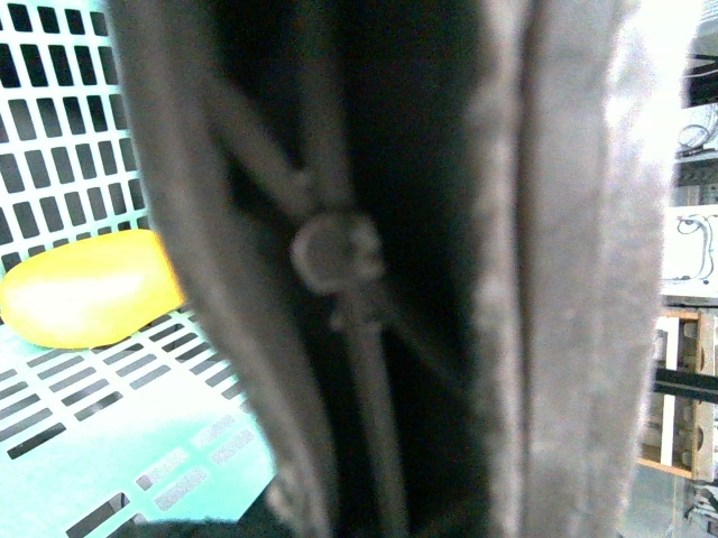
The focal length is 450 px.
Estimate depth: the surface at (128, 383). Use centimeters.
23.3 cm
